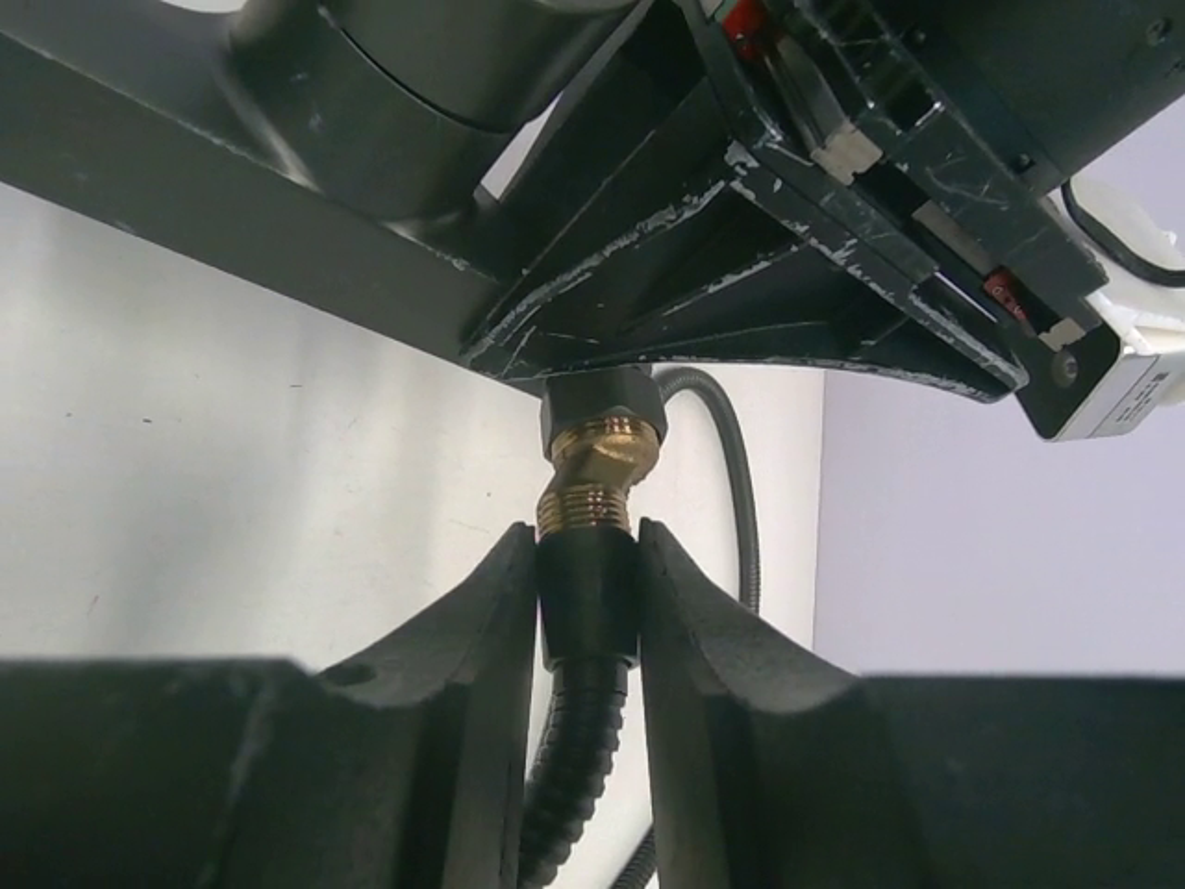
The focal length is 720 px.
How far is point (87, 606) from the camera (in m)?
0.193
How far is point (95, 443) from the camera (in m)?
0.194
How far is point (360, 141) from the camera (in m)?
0.124
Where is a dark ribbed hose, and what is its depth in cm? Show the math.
Position in the image: (574, 760)
Endpoints: (534, 765), (604, 782)
Apparent size = √((604 − 534)² + (782 − 765)²) = 72 px
Real size ≈ 1.2 cm
Depth = focal length × real size / apparent size = 720 × 1.2 / 72 = 12.0 cm
